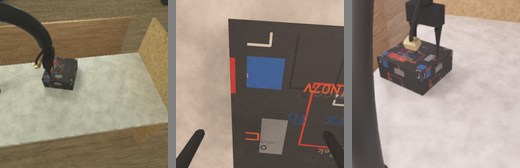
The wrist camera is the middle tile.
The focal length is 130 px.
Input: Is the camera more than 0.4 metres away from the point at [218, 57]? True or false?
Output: false
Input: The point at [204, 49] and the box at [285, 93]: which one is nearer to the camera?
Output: the box at [285, 93]
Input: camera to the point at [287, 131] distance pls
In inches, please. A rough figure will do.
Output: 5 inches
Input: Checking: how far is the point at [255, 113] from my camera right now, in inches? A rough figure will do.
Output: 5 inches
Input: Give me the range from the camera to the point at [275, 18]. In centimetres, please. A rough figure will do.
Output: 17 centimetres
